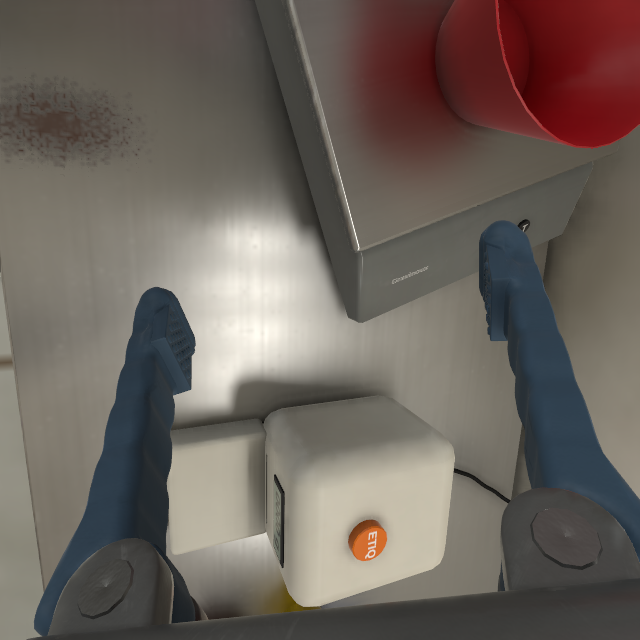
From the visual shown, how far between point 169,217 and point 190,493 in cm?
26.4

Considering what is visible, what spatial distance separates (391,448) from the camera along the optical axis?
370 mm

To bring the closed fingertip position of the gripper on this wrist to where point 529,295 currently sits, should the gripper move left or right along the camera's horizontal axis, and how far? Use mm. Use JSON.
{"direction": "right", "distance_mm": 60}

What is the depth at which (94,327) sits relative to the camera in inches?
14.73

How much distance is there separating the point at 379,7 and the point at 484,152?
0.475ft

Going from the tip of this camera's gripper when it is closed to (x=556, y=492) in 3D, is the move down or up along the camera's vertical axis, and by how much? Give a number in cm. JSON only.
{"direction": "down", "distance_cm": 4.3}

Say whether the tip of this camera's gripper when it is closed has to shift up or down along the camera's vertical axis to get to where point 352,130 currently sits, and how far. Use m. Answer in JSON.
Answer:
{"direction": "up", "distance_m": 0.132}

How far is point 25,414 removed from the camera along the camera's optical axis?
368 millimetres

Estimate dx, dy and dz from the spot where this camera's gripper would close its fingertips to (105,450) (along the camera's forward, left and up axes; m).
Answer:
(-0.071, 0.058, -0.047)

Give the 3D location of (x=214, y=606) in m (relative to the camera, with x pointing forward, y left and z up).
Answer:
(0.483, 0.124, -0.337)

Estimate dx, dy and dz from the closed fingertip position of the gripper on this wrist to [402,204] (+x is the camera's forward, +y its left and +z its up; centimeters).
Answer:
(17.0, -6.7, 8.4)

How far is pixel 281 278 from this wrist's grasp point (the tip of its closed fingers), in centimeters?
25.9

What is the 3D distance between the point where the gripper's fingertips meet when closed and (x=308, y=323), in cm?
27.6

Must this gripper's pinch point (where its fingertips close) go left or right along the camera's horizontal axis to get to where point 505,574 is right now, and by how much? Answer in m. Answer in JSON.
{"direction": "right", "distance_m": 0.025}

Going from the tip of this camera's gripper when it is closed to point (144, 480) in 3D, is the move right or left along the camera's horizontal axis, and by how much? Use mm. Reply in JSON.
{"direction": "left", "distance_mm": 45}

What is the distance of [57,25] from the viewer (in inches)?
12.60

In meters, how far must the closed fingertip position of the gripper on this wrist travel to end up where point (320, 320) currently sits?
0.280

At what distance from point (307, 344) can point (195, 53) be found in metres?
0.294

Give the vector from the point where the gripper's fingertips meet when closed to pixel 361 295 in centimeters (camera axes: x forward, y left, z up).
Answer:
(22.4, -3.8, 1.0)

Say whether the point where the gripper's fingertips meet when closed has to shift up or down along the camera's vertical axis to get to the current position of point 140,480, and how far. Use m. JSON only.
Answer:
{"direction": "down", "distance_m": 0.052}
